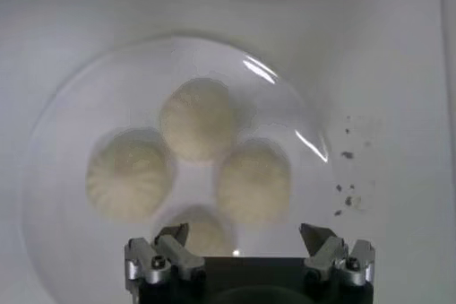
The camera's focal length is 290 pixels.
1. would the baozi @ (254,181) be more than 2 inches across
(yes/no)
yes
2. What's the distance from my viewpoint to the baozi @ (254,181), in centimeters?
30.7 centimeters
